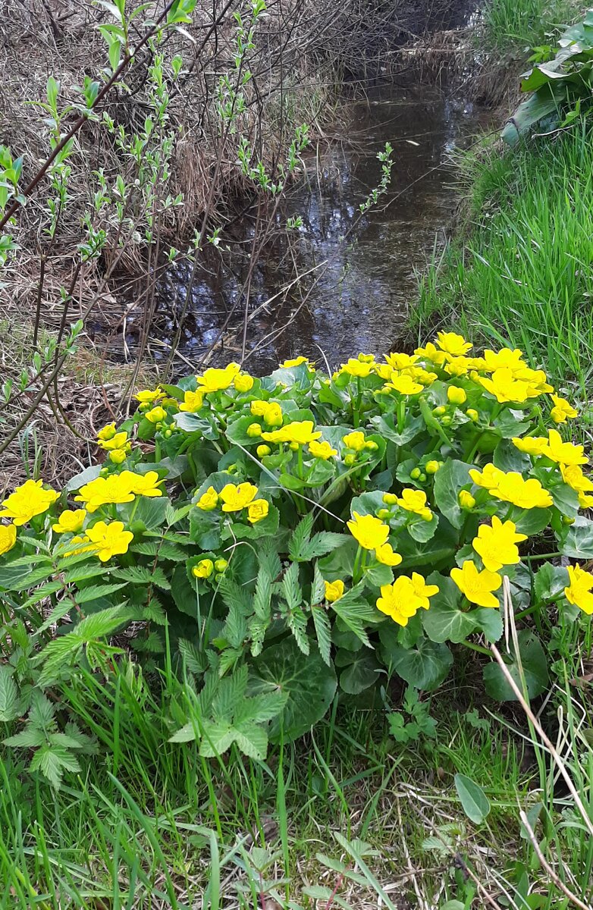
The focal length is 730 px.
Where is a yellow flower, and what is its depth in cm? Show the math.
Location: (522, 491)
Edge pixels: (498, 484), (553, 501)
Span in pixels = √((553 − 498)² + (501 − 484)²) = 58 px
Physical span ≈ 4.2 cm
Depth = focal length × physical span / span in pixels = 730 × 4.2 / 58 = 52.9 cm
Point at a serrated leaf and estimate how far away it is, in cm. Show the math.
Location: (322, 632)
Edge pixels: (318, 607), (328, 666)
Span in pixels = √((328 − 318)² + (666 − 607)²) = 60 px
Physical span ≈ 4.2 cm
Depth = focal length × physical span / span in pixels = 730 × 4.2 / 60 = 51.1 cm
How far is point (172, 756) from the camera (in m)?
0.543
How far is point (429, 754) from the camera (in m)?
0.564
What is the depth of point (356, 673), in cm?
57.2
